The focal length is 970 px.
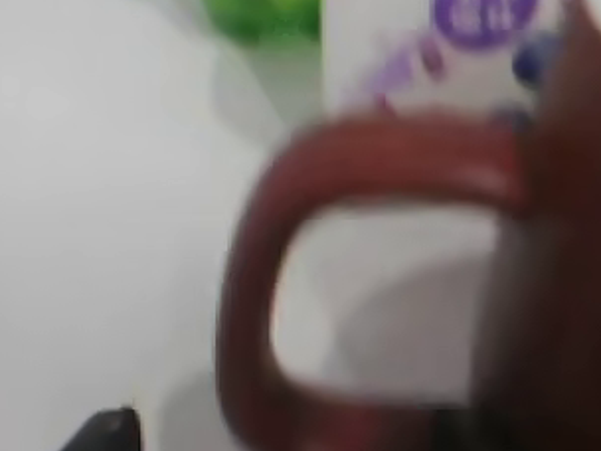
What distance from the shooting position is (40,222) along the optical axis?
0.21m

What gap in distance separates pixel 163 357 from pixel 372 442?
5.4cm

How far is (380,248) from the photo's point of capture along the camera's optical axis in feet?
0.65

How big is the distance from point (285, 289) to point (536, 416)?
0.291 feet

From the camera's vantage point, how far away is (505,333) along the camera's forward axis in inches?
4.40

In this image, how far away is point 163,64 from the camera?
0.889ft

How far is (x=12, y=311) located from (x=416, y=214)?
3.36 inches

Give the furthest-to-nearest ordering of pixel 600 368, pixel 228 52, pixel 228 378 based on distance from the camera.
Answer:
1. pixel 228 52
2. pixel 228 378
3. pixel 600 368

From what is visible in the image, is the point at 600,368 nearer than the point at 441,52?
Yes

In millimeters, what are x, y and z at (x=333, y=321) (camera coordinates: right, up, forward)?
(6, -18, 182)

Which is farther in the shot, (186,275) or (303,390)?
(186,275)

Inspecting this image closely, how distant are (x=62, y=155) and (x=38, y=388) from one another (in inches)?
3.12

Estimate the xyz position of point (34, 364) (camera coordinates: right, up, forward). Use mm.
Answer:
(-48, -25, 174)

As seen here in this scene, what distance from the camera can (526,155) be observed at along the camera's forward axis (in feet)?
0.34

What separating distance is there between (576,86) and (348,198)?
1.00 inches

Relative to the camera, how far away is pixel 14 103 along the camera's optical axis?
25.5 centimetres

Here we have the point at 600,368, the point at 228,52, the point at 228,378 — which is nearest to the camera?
the point at 600,368

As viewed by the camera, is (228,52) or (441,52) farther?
(228,52)

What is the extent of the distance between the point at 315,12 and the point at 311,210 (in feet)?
0.57

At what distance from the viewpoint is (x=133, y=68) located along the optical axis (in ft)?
0.88

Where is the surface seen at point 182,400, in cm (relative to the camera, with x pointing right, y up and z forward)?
(-2.0, -3.0, 16.6)

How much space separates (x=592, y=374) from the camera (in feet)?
0.31

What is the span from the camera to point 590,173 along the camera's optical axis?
0.296 feet
